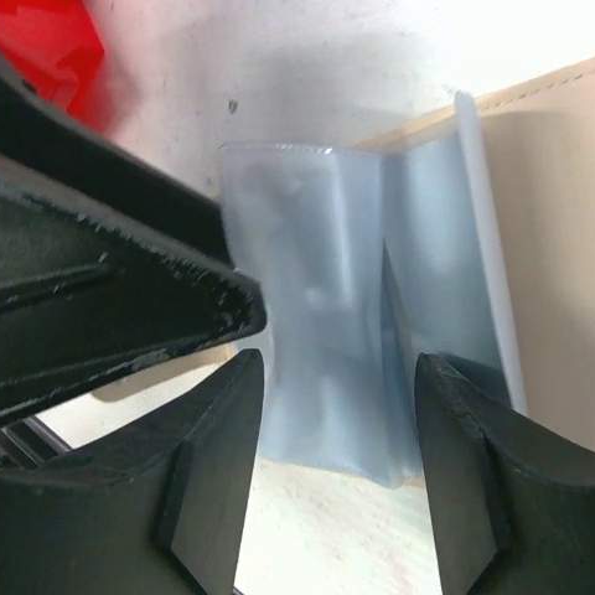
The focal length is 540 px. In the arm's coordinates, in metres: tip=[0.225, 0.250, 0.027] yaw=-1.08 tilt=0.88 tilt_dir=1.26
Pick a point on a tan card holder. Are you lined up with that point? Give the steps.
Tan card holder: at (580, 127)
Spot straight below the gripper: (365, 349)
Error right in the image ≈ 0.051 m
Error up in the image ≈ 0.062 m
Image right, in the arm's axes = (cos(yaw), sin(yaw)) = (cos(-1.08), sin(-1.08)) = (0.471, -0.882)
Image up, in the arm's axes = (-sin(yaw), cos(yaw)) = (0.882, 0.471)
Move = error right × image right + error up × image up = 0.051 × (0.471, -0.882) + 0.062 × (0.882, 0.471) = (0.079, -0.016) m
Target = tip + move = (0.225, 0.250) + (0.079, -0.016) = (0.304, 0.234) m
Distance to move = √(0.079² + (-0.016)²) = 0.081 m
Lined up (within 0.02 m)? 0.081 ≥ 0.02, so no
